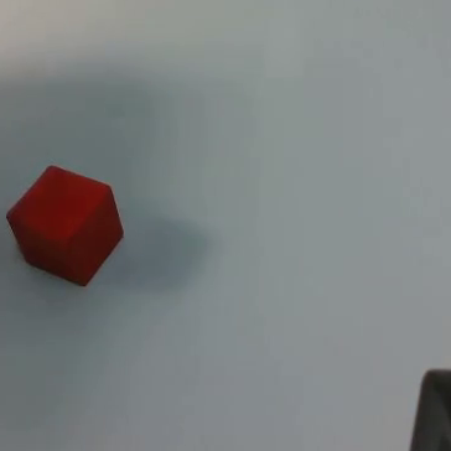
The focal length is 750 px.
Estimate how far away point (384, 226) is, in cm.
50.2
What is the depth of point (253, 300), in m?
0.476
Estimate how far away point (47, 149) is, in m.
0.585
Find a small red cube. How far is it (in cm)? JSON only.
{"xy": [65, 222], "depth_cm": 46.8}
